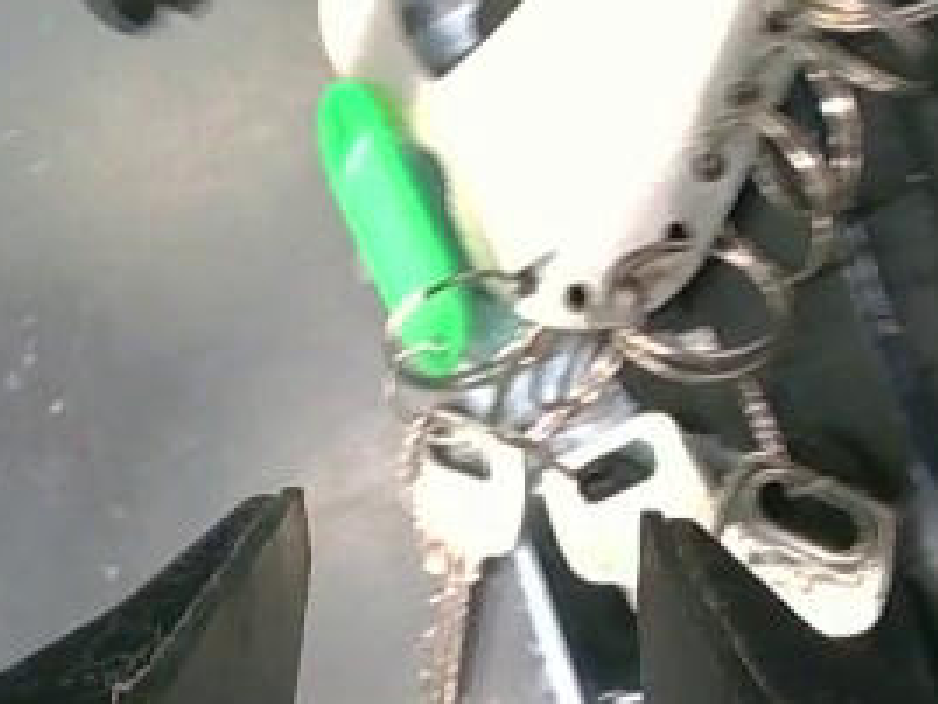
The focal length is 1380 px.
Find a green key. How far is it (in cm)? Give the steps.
Position in the image: (397, 222)
Opposite edges: (329, 84), (461, 359)
Size in the image = sqrt((461 - 329)^2 + (359 - 84)^2) = 305 px
Real size: about 4.9 cm
Depth = focal length * real size / size in the image = 1380 * 4.9 / 305 = 22.2 cm
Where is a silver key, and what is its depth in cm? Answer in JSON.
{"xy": [638, 467], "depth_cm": 19.3}
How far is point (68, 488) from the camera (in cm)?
27.5
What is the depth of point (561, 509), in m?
0.200
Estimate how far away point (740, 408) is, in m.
0.185
